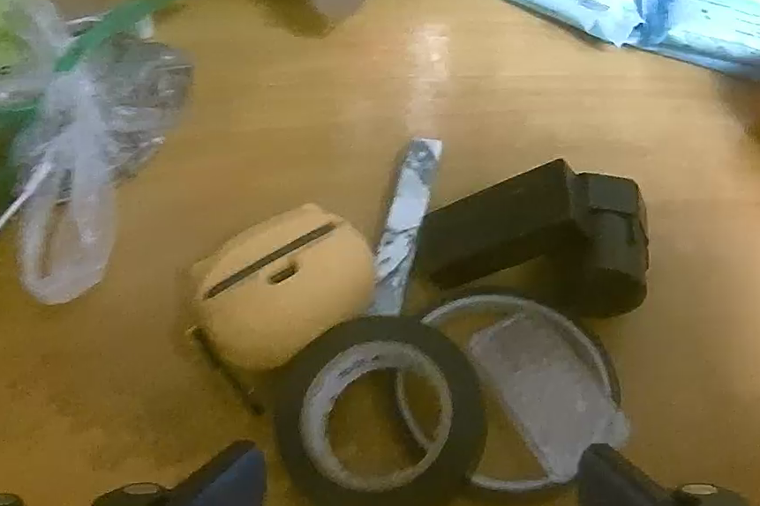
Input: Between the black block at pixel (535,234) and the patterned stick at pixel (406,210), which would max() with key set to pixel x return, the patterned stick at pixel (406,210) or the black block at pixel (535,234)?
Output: the black block
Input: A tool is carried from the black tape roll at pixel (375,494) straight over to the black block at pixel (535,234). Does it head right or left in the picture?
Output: right
